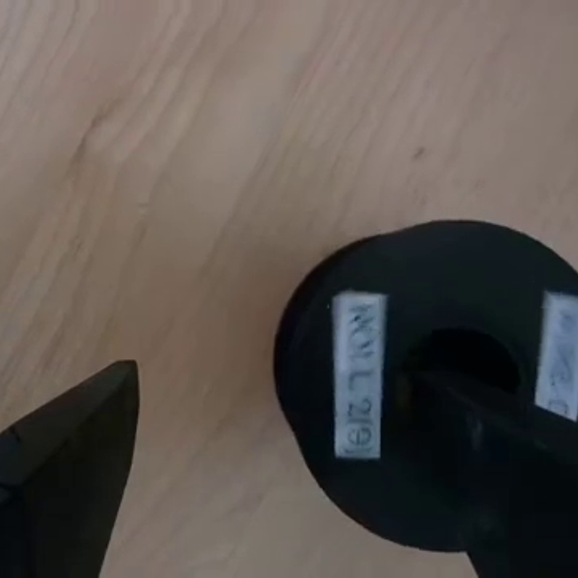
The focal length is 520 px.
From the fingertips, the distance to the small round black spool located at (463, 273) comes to 4.3 cm.
